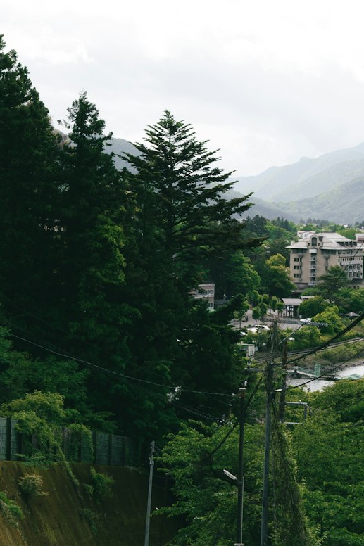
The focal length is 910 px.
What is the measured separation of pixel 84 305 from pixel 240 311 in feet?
39.9

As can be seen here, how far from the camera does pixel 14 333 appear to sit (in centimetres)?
5078

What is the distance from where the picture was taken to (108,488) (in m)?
50.4

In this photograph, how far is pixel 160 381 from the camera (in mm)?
54969

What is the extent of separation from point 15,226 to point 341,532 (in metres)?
28.3

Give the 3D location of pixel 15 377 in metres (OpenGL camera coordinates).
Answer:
(-8.04, -5.03, -45.03)

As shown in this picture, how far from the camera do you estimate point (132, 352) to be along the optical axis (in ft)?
182

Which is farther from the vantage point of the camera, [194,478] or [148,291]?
[148,291]

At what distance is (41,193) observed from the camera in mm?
52812

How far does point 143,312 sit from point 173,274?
5798 mm

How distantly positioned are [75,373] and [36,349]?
338cm

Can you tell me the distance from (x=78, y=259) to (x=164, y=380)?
29.4ft

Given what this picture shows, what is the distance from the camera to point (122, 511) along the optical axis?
53629mm

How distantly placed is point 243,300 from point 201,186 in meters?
8.25

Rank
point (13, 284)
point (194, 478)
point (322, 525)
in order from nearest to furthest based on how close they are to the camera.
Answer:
1. point (322, 525)
2. point (194, 478)
3. point (13, 284)

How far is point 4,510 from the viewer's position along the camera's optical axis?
22253 mm

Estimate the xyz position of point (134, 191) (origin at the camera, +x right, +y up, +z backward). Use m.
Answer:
(-3.05, 5.28, -59.42)

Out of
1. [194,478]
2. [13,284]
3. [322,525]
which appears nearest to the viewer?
[322,525]

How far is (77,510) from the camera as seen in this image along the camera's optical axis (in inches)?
1862

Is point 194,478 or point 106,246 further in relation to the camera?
point 106,246

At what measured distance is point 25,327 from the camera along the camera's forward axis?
170ft

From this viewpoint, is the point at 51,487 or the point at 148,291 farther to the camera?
the point at 148,291

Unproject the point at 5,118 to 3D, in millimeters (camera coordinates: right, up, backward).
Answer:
(-10012, 8781, -52242)
